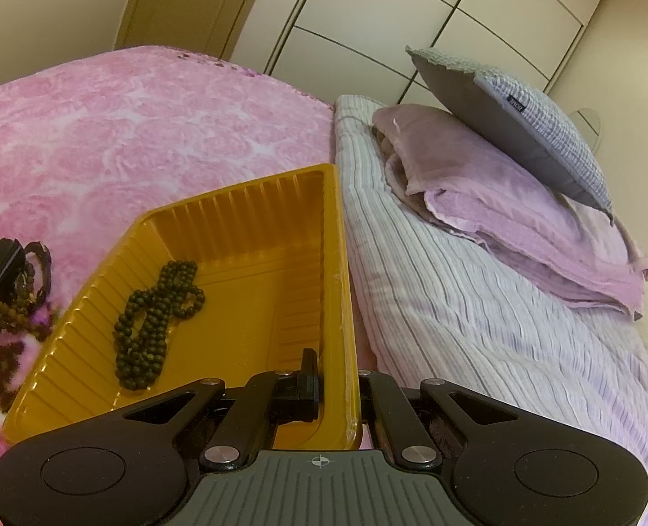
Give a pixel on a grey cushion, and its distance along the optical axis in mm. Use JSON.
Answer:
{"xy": [523, 119], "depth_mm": 390}

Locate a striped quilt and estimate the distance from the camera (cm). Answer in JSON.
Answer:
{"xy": [456, 303], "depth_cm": 30.2}

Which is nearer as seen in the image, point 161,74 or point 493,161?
point 493,161

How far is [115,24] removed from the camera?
5.087ft

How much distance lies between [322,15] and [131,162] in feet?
6.412

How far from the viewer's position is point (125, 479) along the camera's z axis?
4.0 centimetres

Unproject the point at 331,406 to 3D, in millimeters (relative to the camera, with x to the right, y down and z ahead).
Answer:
(2, 42, 93)

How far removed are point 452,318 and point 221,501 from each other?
0.280m

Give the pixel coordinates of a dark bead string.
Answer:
(150, 321)

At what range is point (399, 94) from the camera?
2.040 metres

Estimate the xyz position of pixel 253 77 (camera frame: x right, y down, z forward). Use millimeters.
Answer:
(-258, -689, 1090)

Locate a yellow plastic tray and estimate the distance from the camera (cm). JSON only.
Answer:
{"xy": [249, 218], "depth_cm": 30.8}

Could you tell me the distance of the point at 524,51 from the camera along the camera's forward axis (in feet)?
5.569

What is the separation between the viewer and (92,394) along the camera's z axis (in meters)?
0.167

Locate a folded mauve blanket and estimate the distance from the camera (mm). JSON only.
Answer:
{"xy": [501, 218], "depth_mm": 446}

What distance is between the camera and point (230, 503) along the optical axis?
0.131 feet

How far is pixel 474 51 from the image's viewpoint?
1.776 m

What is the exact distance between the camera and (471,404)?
72 mm

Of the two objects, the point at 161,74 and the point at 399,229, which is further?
the point at 161,74

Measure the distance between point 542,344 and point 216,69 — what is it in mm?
1211

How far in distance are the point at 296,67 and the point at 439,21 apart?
1.013 metres

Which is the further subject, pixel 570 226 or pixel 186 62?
pixel 186 62
